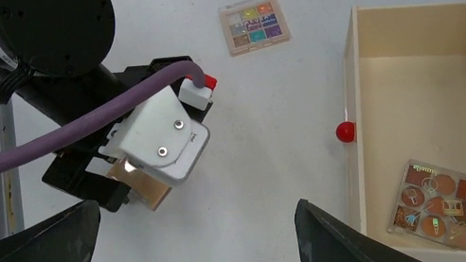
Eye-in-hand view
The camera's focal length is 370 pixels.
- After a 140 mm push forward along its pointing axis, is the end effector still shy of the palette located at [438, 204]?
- no
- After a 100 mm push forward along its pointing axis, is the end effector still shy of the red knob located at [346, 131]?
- yes
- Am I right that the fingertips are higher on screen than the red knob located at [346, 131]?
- No.
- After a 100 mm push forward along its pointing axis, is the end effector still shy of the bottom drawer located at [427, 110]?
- yes
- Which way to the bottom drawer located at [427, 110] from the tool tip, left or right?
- Right, no doubt.
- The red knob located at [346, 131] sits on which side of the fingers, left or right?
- Confirmed: right.
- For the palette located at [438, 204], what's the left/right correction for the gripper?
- 20.3 cm to the right.
